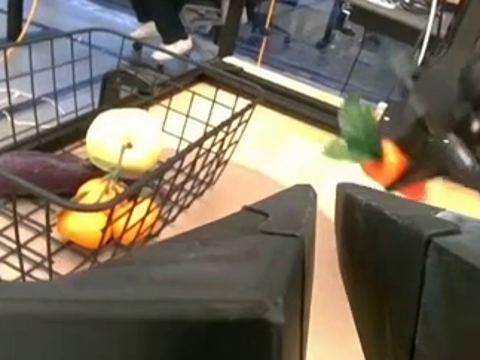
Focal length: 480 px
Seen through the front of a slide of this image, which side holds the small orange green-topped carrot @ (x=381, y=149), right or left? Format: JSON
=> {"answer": "right"}
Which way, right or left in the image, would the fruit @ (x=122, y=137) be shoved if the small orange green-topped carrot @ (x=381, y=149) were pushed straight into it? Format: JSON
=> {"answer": "left"}
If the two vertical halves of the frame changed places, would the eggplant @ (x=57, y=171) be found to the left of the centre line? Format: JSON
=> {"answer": "no"}
